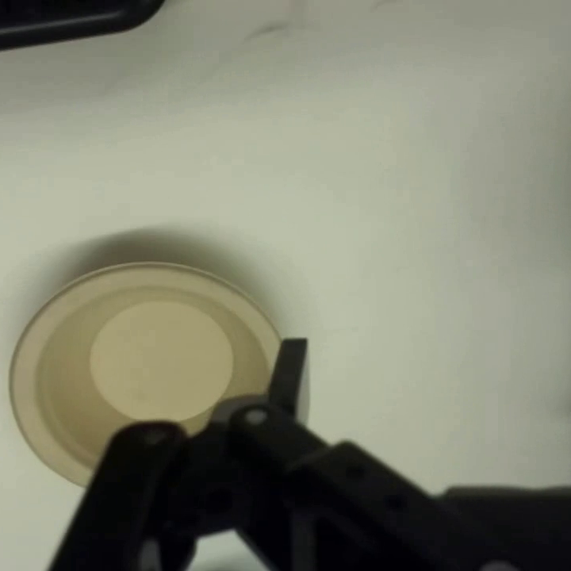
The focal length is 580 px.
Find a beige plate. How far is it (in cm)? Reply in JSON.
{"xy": [150, 343], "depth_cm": 37.2}
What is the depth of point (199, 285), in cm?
32.9
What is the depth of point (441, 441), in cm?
44.7
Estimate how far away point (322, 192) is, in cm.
36.0
